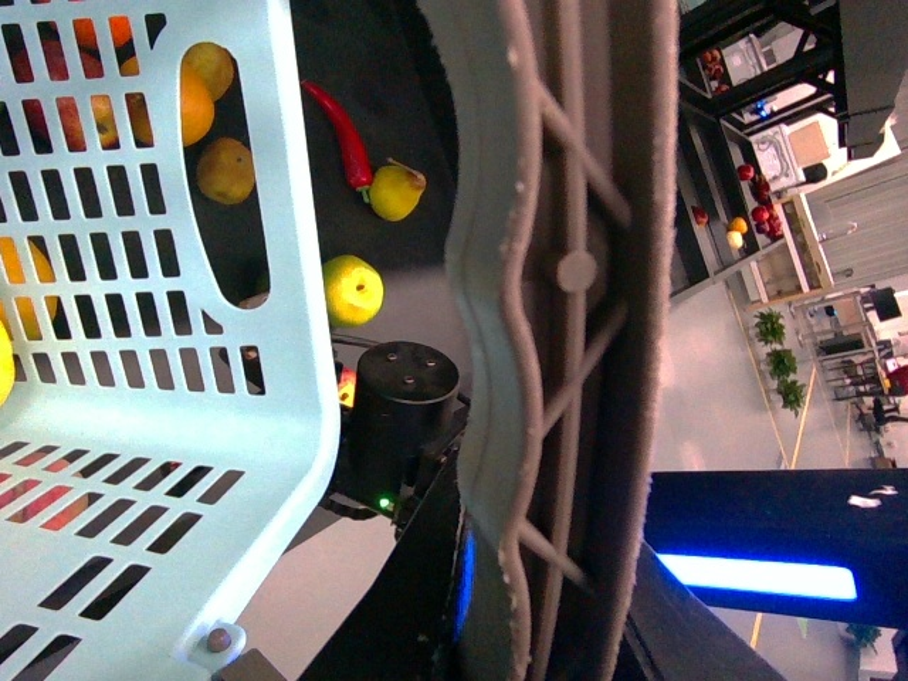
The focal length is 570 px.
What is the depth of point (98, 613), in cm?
18.8
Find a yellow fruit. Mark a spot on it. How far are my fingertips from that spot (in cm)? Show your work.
Where the fingertips would meet: pixel (503, 465), depth ~ 10.2 cm
Yellow fruit: pixel (352, 291), depth ~ 60.5 cm
Forward = object depth - fingertip depth = 60.5 - 10.2 = 50.3 cm
Right of the fingertips ~ -11.7 cm
Down from the fingertips ~ -8.0 cm
Distance = sqrt(forward**2 + right**2 + down**2) = sqrt(50.3**2 + (-11.7)**2 + (-8.0)**2) = 52.3 cm
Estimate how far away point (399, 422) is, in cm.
29.4
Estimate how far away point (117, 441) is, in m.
0.252
